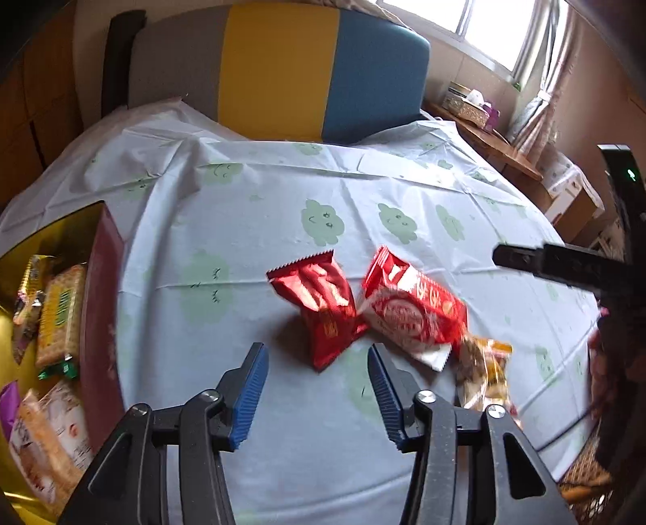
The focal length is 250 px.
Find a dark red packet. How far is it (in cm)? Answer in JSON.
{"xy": [323, 307], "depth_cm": 15.9}
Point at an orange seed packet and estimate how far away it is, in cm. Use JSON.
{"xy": [485, 372], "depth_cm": 14.7}
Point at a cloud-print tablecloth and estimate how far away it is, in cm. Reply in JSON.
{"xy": [283, 194], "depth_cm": 25.7}
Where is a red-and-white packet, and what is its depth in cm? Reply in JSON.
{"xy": [408, 311], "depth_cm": 17.9}
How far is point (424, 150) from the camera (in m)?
0.650
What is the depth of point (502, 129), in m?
1.010
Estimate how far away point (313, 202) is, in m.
0.261
